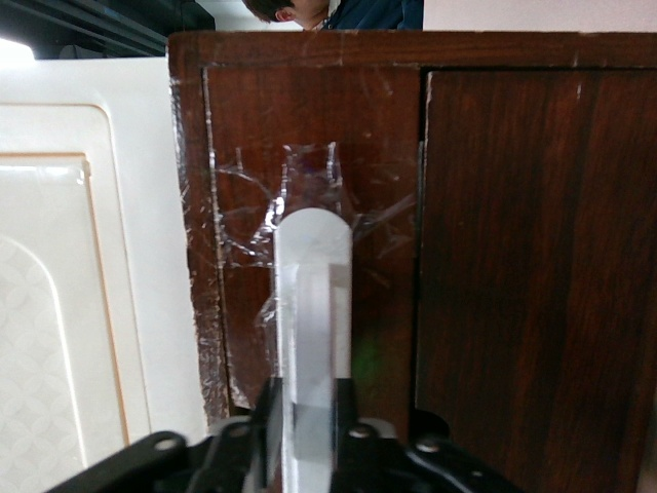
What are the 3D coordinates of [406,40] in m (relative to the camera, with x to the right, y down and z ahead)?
(0.027, -0.078, 0.146)

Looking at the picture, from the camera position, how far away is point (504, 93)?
148mm

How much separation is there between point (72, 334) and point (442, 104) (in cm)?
18.9

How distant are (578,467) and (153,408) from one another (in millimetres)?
207

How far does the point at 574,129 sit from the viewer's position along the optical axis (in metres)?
0.15

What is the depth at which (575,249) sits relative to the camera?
0.16m

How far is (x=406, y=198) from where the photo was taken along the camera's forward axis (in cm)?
15.7

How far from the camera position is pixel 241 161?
0.503 feet

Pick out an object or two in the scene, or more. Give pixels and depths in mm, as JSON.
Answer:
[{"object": "white loop handle", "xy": [313, 298], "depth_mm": 139}]

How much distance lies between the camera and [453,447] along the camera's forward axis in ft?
0.36

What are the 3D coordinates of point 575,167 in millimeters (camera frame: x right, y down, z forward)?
(95, -33, 155)

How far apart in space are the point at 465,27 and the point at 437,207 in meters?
0.34

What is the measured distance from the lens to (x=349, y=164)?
154 mm

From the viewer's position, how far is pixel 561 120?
0.494ft

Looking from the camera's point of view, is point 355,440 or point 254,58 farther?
point 254,58

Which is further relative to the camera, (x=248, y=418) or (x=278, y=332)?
(x=278, y=332)

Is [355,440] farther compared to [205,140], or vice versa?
[205,140]

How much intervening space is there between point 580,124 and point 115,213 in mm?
191
